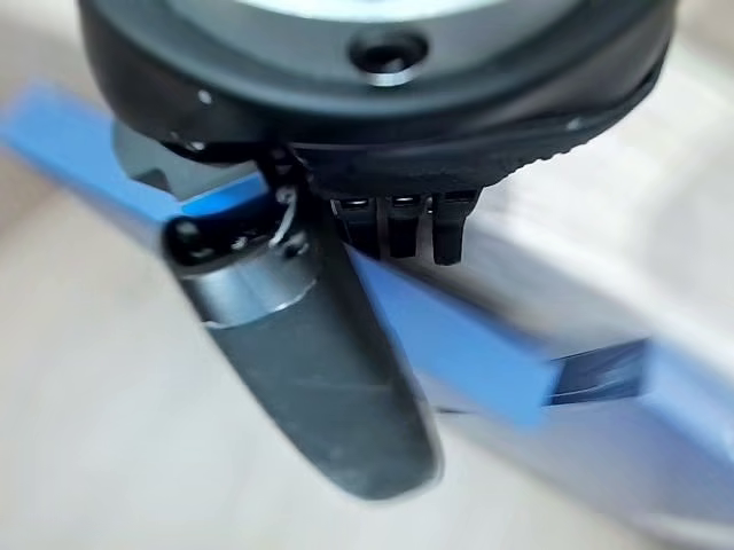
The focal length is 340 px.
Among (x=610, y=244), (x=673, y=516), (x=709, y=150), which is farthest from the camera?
(x=673, y=516)

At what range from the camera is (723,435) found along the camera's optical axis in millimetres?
139

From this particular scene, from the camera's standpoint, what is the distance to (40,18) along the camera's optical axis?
18.5 cm

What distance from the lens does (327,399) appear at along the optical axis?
3.17 inches

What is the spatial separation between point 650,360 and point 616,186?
0.255 ft

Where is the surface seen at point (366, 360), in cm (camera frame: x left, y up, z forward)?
(0.0, -1.8, 8.4)

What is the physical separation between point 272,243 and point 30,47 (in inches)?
10.60

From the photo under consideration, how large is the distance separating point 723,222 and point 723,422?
0.088 m

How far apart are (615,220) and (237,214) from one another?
124 mm

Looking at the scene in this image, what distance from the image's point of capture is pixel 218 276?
0.061 meters

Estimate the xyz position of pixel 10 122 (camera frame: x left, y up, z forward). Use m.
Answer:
(0.189, 0.087, 0.180)

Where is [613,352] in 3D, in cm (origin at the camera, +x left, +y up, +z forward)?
(-11.1, -3.0, 15.7)

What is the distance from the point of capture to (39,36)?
0.193 metres

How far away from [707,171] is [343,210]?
112 millimetres

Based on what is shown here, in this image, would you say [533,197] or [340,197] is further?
[533,197]

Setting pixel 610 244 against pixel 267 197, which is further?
pixel 610 244

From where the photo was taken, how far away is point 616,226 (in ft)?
0.399

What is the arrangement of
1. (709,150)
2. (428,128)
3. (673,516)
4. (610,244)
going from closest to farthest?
(428,128), (709,150), (610,244), (673,516)

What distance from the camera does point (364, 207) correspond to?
119mm

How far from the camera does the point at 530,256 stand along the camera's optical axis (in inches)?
5.33

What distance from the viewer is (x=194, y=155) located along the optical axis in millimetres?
57

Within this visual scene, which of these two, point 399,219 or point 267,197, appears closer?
point 267,197

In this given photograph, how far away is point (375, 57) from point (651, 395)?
165 millimetres
